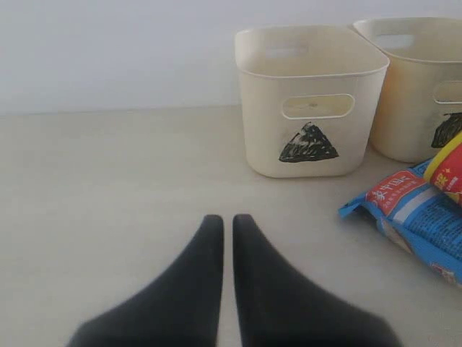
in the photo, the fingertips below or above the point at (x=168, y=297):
Above.
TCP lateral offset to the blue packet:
16 centimetres right.
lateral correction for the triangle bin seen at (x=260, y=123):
Right.
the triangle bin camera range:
42 centimetres.
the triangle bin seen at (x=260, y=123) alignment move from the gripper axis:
4 centimetres right and 4 centimetres down.
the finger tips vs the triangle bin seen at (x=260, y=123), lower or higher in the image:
Lower.
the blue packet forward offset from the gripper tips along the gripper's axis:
18 centimetres.
